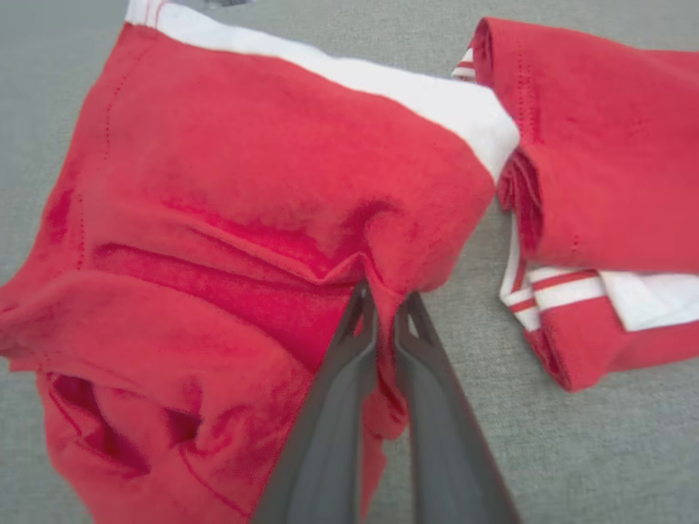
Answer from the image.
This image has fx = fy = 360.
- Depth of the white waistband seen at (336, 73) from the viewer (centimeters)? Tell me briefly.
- Somewhere near 10.8 centimeters.
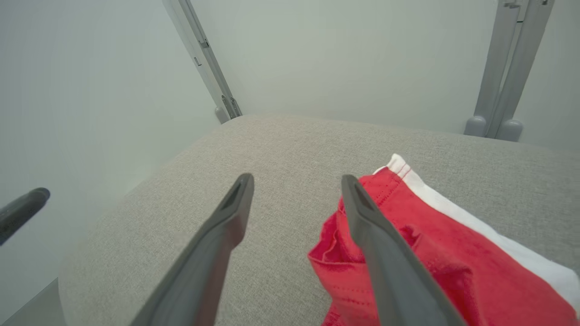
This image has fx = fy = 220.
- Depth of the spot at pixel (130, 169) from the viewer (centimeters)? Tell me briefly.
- Somewhere near 79.9 centimeters.
